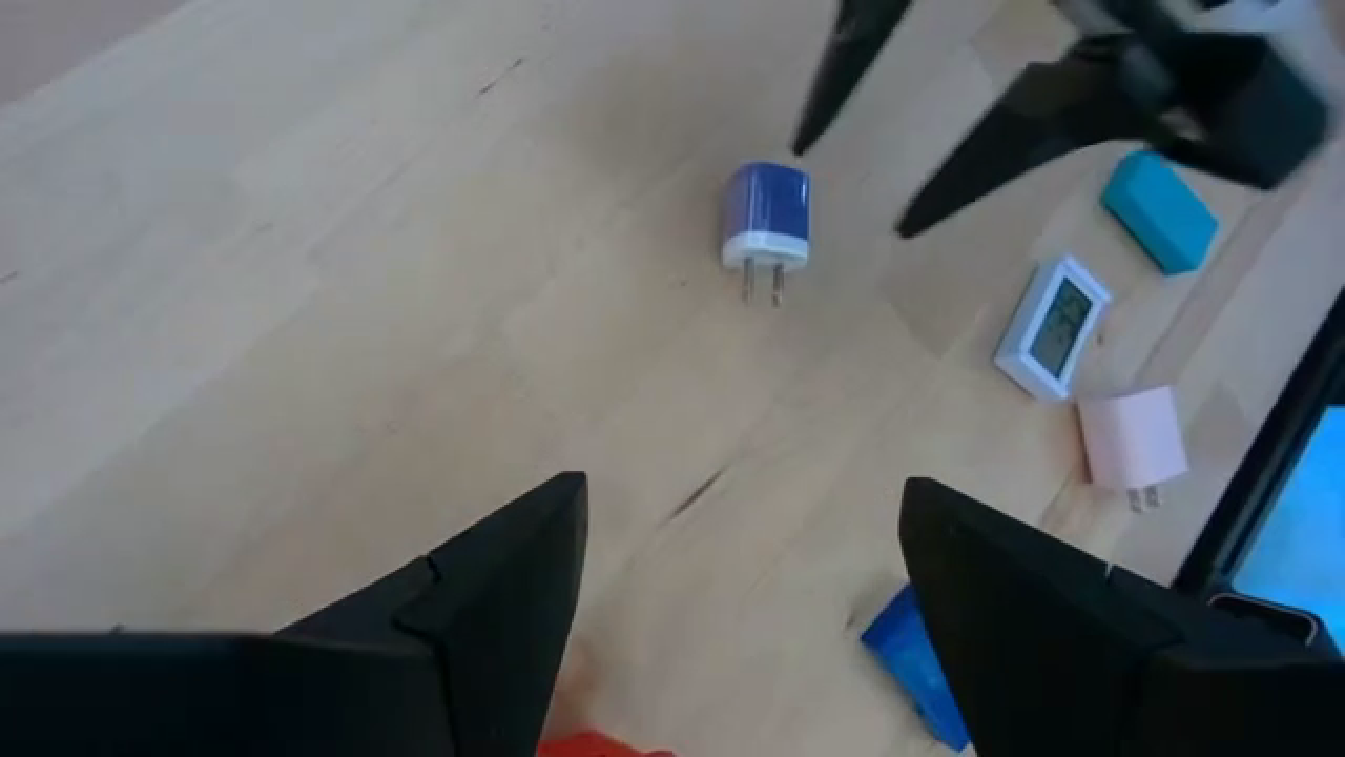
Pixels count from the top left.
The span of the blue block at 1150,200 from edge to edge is four centimetres.
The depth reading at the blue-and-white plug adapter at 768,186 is twenty-five centimetres.
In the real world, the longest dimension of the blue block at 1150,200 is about seven centimetres.
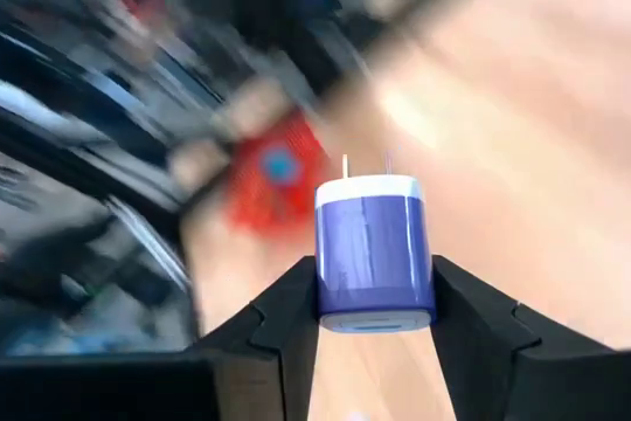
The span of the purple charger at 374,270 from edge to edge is three centimetres.
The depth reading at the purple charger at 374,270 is nine centimetres.
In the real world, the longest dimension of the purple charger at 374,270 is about four centimetres.
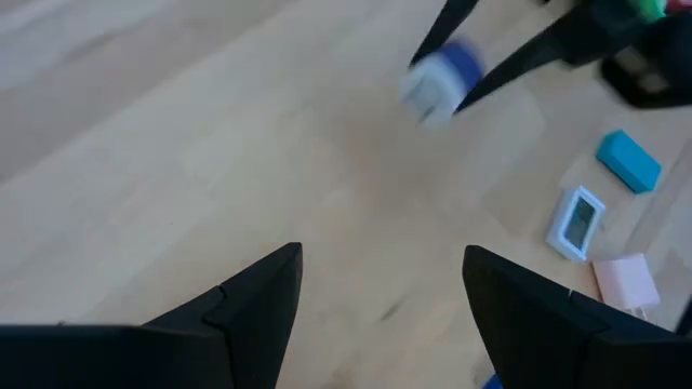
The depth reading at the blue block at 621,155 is thirty-five centimetres.
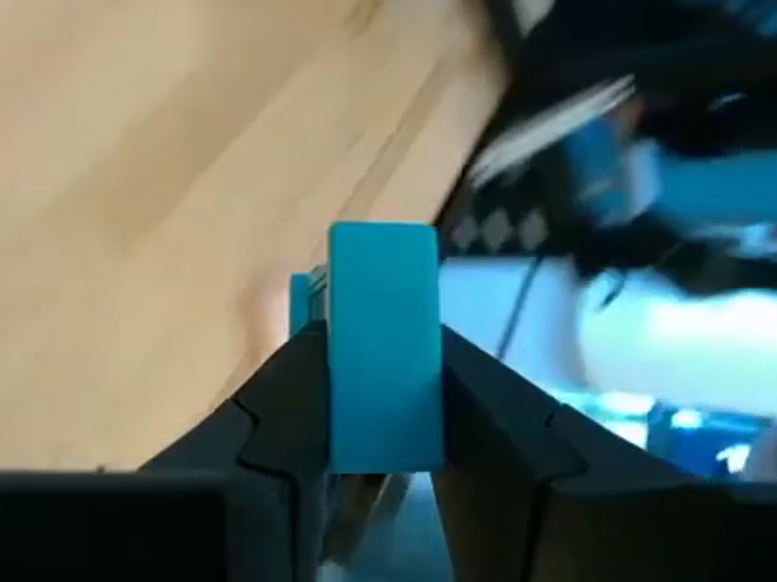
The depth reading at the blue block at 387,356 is nine centimetres.
